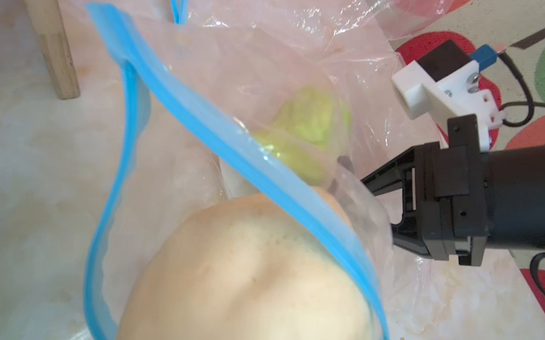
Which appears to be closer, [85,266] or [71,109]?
[85,266]

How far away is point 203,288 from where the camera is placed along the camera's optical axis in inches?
2.53

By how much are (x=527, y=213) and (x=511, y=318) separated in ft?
0.853

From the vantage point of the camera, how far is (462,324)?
29.2 centimetres

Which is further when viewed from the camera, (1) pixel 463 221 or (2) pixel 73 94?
(2) pixel 73 94

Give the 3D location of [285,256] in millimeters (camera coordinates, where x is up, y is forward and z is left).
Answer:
(-21, 70, -3)

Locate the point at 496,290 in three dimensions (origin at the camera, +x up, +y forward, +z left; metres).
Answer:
(-0.127, 0.330, -0.245)

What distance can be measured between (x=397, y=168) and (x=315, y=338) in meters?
0.164

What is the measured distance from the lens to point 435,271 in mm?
299

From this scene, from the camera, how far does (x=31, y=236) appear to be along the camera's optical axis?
15.7 centimetres

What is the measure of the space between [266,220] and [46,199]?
170mm

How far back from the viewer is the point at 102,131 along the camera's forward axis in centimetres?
19.8

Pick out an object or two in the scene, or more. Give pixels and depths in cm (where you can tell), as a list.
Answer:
- pear (240, 324): 6.1 cm
- blue zip strip (231, 156)

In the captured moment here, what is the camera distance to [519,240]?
0.506 feet

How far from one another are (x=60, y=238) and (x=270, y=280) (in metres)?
0.165

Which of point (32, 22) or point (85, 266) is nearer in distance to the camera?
point (32, 22)

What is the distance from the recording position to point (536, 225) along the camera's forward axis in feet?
0.488

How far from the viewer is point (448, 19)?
1.328 feet
